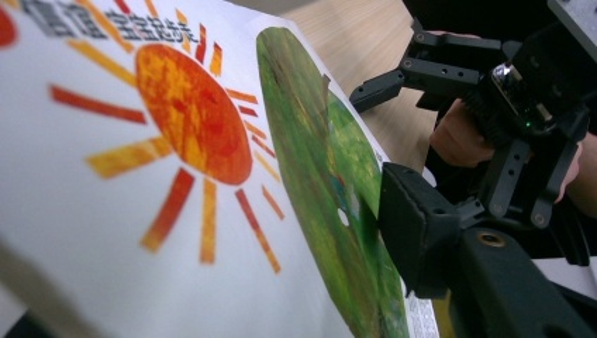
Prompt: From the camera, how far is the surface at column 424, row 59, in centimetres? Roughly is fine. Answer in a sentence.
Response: The range from the camera to the surface at column 424, row 59 is 20 cm.

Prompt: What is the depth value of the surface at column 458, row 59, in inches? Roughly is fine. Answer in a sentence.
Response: Along the camera's viewing axis, the surface at column 458, row 59 is 8 in out.

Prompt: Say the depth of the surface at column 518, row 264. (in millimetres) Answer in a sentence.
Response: In camera coordinates, the surface at column 518, row 264 has a depth of 57 mm.

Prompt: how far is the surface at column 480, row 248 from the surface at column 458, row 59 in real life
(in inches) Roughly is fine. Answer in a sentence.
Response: Taking depth into account, the surface at column 458, row 59 and the surface at column 480, row 248 are 7 in apart.

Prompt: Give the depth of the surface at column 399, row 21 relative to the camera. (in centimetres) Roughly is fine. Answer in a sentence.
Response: In camera coordinates, the surface at column 399, row 21 has a depth of 38 cm.

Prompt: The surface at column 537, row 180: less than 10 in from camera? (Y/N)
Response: Y

